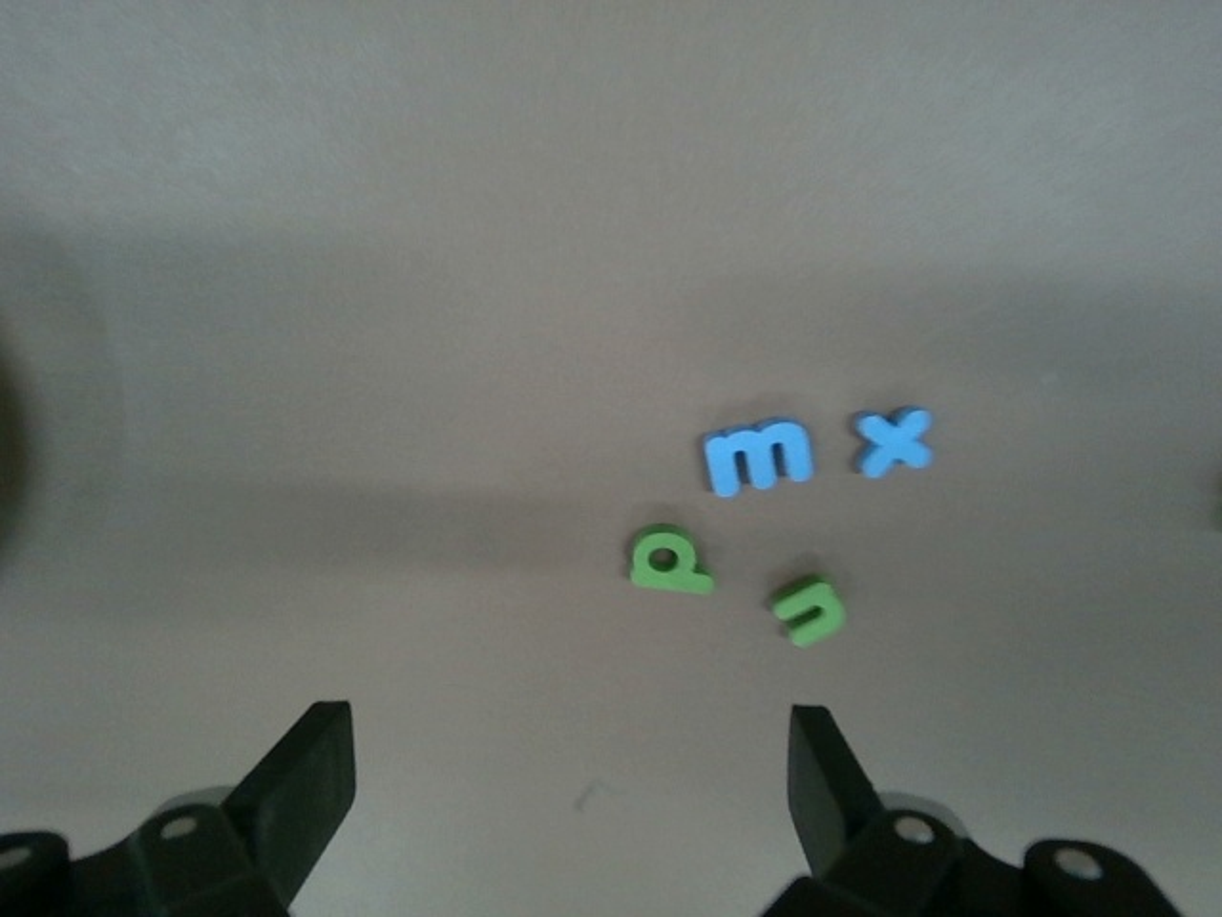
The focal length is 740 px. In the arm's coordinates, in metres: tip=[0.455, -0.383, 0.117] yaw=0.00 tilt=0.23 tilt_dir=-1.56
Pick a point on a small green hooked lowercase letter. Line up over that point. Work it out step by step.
Small green hooked lowercase letter: at (663, 553)
Spot straight below the gripper: (588, 525)
Offset right in the image ≈ 0.029 m
Offset up in the image ≈ -0.012 m
Image right, in the arm's axes = (cos(yaw), sin(yaw)) = (cos(0.00), sin(0.00)) = (1.000, 0.000)
Image up, in the arm's axes = (-sin(yaw), cos(yaw)) = (0.000, 1.000)
Move = offset right × image right + offset up × image up = 0.029 × (1.000, 0.000) + (-0.012) × (0.000, 1.000) = (0.029, -0.012) m
New position = tip + move = (0.455, -0.383) + (0.029, -0.012) = (0.484, -0.395) m
Length of the move = √(0.029² + (-0.012)²) = 0.031 m
Lined up before the move (within 0.02 m)? 0.031 ≥ 0.02, so no
